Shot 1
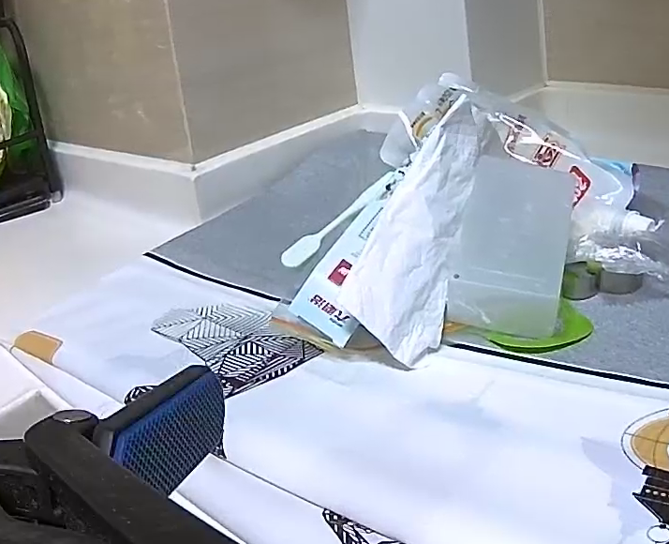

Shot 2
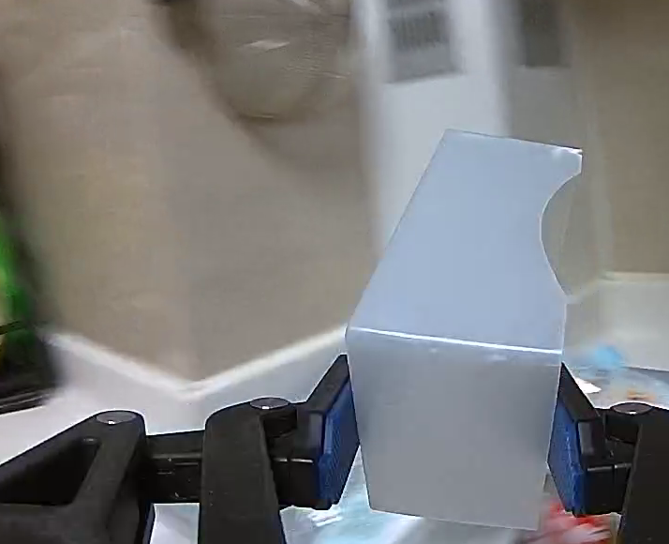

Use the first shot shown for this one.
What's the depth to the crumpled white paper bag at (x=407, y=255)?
37.4 cm
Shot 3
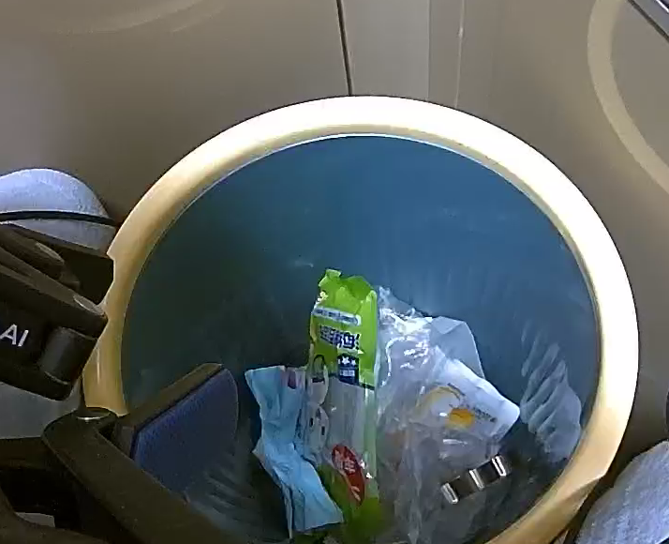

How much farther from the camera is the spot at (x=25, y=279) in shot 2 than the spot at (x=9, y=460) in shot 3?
62.8 cm
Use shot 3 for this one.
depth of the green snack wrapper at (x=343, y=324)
50.1 cm
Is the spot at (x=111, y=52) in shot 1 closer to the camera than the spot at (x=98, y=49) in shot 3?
no
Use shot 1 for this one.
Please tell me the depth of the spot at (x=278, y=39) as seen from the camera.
64.8 cm
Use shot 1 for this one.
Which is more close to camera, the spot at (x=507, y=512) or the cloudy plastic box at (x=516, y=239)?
the spot at (x=507, y=512)
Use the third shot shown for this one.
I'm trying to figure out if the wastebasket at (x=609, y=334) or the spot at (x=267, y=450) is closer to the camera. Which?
the wastebasket at (x=609, y=334)
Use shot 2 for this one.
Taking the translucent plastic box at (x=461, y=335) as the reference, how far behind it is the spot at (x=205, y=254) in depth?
41.2 cm
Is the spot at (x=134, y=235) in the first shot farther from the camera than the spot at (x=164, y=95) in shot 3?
yes
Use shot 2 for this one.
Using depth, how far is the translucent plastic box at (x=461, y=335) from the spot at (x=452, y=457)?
2.6 cm
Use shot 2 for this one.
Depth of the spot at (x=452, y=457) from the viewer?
12.6 cm
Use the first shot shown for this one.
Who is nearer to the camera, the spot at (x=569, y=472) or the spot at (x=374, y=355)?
the spot at (x=569, y=472)
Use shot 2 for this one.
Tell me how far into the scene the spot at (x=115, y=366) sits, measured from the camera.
61.2 cm
